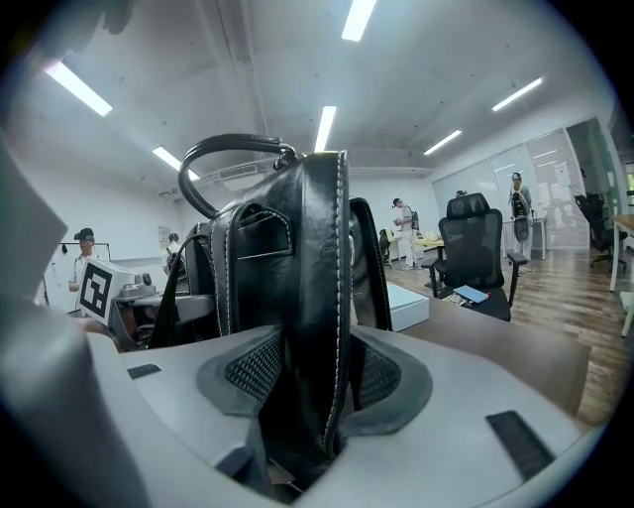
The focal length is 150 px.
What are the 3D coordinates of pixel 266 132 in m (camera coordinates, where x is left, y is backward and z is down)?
(1.022, -2.569, -2.486)

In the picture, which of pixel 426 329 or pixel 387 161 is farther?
pixel 387 161

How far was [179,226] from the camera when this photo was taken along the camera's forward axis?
3573 mm

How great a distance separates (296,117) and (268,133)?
73.8 cm

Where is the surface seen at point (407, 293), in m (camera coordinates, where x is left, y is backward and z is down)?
(-0.261, -0.380, 0.119)

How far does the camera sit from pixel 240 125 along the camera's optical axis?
7.223 feet

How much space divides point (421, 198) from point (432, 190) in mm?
669

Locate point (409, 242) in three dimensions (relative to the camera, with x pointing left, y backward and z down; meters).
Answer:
(-2.229, -3.228, -0.211)

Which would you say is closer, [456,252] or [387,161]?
[456,252]

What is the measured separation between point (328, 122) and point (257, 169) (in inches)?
79.13

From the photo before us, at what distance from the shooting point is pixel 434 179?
4066 millimetres

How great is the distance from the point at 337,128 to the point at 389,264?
3.765 meters

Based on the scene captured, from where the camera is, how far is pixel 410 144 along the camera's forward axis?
3839 millimetres

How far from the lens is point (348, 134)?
3.438 m

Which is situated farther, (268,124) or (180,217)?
(180,217)

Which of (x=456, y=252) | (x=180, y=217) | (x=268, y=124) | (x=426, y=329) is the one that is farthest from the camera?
(x=180, y=217)

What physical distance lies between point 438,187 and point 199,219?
760.6 centimetres

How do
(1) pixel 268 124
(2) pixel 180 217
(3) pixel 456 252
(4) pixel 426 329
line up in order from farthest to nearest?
(2) pixel 180 217, (1) pixel 268 124, (3) pixel 456 252, (4) pixel 426 329

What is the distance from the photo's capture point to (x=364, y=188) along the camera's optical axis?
4.199m

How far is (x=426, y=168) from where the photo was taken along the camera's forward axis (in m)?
3.936

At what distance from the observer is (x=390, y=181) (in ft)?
13.967

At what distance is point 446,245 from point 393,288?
1.044 m

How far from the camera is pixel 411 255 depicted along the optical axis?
321.3 centimetres
